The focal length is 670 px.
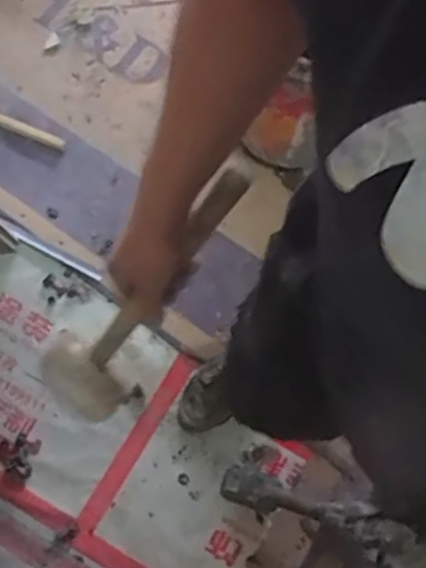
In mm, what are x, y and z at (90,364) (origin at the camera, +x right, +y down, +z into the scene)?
(-133, 87, 711)

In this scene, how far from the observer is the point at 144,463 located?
1.361m

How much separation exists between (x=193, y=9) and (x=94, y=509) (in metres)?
1.074

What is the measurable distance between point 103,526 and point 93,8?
4.023 ft

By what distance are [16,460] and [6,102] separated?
84.1 cm

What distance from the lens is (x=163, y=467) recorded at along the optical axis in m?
1.360

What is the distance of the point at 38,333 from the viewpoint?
1.427m

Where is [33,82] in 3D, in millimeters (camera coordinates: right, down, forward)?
(-438, -488, 1605)

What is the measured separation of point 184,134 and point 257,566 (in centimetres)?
101.7

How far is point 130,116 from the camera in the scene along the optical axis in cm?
158.0

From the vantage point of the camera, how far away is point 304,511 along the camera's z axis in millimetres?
1293

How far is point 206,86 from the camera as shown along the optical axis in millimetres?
549

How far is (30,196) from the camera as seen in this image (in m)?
1.489

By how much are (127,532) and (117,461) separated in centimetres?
14.0

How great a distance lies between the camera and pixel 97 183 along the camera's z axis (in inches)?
60.48

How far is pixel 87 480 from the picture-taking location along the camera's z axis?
1340 millimetres

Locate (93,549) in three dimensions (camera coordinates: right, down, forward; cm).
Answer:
(-23.9, 52.7, 129.3)

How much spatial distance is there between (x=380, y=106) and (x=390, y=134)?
0.43 inches
